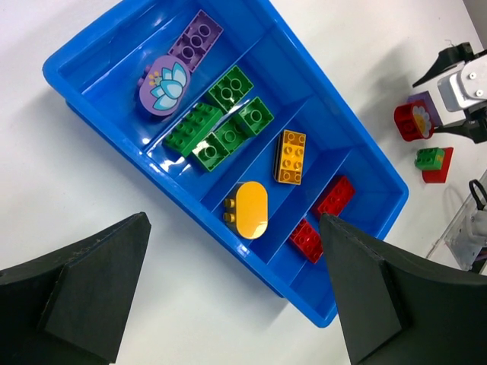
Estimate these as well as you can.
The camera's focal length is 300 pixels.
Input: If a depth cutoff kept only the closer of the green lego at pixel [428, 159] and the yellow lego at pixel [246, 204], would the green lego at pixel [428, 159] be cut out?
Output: Yes
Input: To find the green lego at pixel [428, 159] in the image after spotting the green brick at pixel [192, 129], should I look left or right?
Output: Right
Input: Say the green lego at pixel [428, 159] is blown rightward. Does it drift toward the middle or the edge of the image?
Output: The edge
